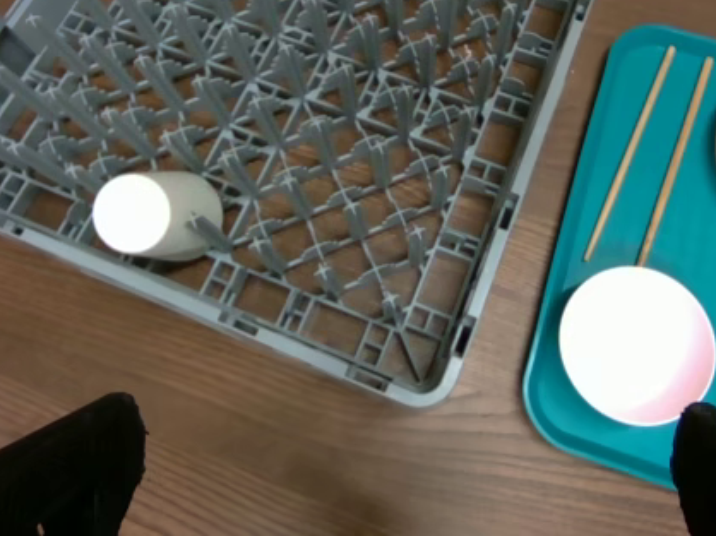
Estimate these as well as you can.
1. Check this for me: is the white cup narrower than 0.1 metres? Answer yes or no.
Yes.
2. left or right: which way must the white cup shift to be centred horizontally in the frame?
Right.
